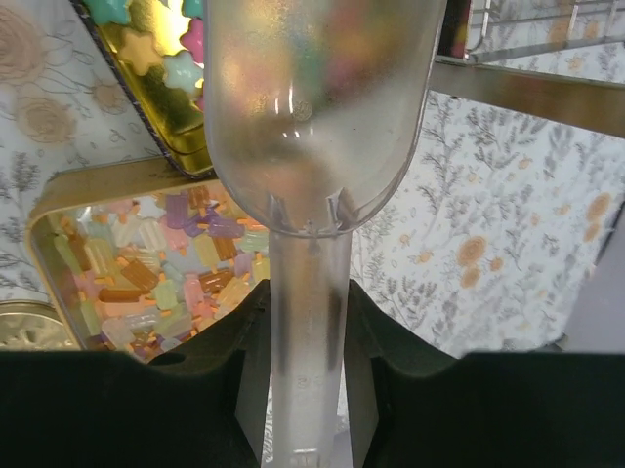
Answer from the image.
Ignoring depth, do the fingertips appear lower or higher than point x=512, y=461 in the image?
Higher.

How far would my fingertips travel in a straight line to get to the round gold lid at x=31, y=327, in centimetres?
23.7 centimetres.

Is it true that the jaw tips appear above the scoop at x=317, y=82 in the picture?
No.

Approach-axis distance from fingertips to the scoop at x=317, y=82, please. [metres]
0.007 metres.

